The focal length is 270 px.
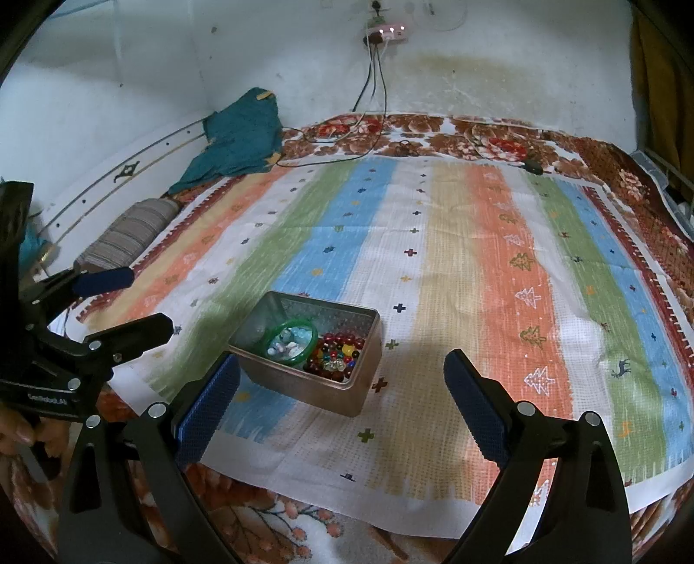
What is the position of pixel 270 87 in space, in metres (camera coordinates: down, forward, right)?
(-0.912, 0.963, -0.352)

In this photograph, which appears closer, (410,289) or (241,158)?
(410,289)

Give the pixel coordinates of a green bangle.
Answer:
[291,342]

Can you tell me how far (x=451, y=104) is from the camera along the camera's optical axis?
81.2 cm

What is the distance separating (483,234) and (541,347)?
23.3 cm

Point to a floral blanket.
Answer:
[304, 516]

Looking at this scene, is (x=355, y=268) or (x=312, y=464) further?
(x=355, y=268)

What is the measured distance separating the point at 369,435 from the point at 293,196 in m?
0.577

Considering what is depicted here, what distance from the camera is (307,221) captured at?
21.40 inches

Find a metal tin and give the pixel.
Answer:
(321, 391)

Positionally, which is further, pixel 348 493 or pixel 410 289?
pixel 410 289

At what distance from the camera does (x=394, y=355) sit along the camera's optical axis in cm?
29.5

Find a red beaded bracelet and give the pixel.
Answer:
(334, 354)

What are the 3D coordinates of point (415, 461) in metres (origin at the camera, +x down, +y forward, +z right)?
(0.162, 0.198, 0.063)

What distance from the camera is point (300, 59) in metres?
0.837

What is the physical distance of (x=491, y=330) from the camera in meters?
0.297

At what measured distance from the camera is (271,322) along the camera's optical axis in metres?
0.323

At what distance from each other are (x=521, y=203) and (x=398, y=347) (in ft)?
1.520

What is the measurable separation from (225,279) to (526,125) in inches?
45.30

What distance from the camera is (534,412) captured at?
63 millimetres

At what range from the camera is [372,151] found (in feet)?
2.680
